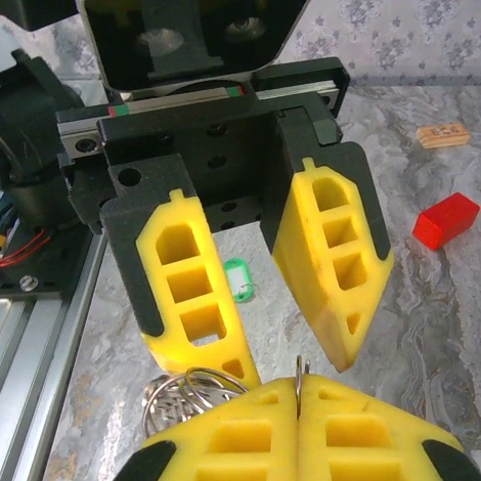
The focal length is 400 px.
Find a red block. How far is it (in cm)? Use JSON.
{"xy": [450, 217], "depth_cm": 38.5}
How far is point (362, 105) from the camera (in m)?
0.573
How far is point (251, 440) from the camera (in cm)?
7.3
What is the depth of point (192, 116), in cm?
12.2
